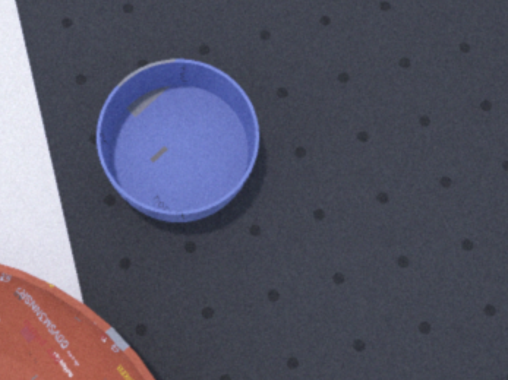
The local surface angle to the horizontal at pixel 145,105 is 1°.
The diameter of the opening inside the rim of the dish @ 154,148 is 67 mm.
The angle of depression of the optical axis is 76°.
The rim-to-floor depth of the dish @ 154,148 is 25 mm.
